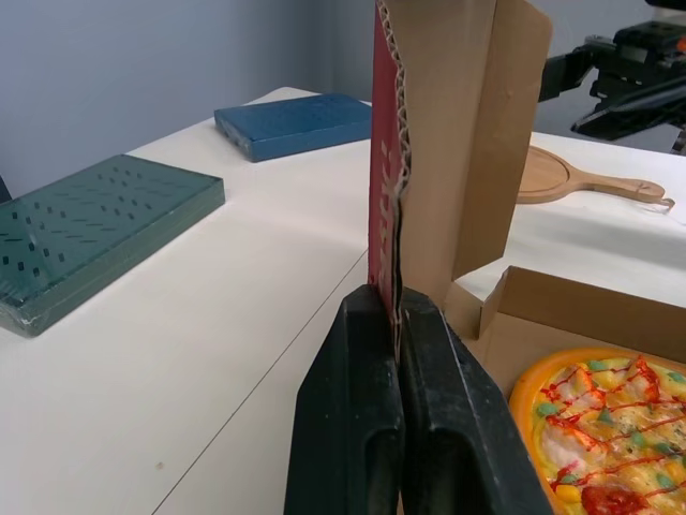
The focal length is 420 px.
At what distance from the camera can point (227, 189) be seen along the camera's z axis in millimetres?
506

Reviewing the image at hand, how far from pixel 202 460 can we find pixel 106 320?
0.487 feet

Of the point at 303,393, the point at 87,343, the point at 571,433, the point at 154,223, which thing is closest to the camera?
the point at 303,393

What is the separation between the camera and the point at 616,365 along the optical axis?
27.2 centimetres

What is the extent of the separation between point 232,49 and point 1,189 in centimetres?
48.7

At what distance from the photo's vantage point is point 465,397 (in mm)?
61

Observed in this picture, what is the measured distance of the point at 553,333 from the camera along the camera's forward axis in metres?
0.317

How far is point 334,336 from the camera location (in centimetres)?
7.1

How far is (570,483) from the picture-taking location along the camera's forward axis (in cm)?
21.2

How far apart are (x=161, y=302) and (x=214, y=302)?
43 mm

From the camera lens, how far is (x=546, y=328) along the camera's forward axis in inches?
12.61

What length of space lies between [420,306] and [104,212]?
40.2 cm

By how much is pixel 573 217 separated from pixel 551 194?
4.2 cm

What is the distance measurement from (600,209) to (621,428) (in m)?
0.339

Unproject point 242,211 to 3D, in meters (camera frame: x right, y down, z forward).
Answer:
(-0.113, -0.051, 0.463)

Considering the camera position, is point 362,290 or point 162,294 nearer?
point 362,290

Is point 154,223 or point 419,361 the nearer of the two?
point 419,361

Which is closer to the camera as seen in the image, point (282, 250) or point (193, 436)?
point (193, 436)

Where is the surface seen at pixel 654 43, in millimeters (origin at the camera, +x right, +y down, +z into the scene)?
(191, -134, 261)

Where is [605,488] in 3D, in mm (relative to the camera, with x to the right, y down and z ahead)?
(129, 114, 209)

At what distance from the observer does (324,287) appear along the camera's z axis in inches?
14.17

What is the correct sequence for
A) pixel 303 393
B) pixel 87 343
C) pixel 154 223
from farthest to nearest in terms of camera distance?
pixel 154 223
pixel 87 343
pixel 303 393

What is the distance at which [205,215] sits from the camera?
44.9 centimetres
